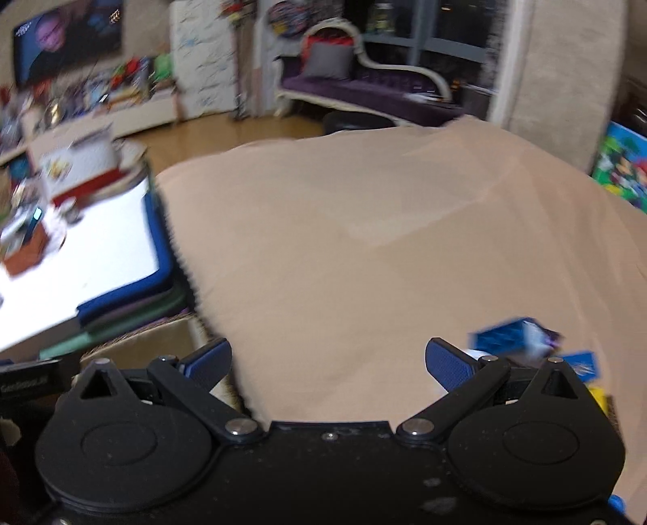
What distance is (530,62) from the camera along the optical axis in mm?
637

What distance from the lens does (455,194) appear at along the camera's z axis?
22.11 inches

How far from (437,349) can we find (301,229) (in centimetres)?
36.8

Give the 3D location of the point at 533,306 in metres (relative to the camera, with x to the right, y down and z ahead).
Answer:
(0.270, 0.052, 0.336)

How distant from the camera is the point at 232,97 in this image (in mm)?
2338

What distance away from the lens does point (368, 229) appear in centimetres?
45.6

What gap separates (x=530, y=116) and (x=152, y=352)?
45.86 inches

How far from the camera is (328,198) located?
1.770 ft

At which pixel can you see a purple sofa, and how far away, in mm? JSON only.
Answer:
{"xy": [364, 85], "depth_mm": 1777}

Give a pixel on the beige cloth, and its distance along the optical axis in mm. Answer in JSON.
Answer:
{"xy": [364, 242], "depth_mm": 432}

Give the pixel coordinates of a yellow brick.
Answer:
(598, 397)

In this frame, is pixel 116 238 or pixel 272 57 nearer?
pixel 116 238

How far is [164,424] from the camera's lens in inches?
2.00

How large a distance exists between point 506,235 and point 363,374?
0.351 meters

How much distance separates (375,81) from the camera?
1.989 meters

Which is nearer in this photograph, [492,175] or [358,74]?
[492,175]

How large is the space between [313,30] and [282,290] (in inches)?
99.93

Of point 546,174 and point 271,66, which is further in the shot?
point 271,66

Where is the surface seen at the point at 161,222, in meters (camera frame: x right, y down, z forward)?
(-0.380, -0.101, 0.598)

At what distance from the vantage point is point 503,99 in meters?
0.779
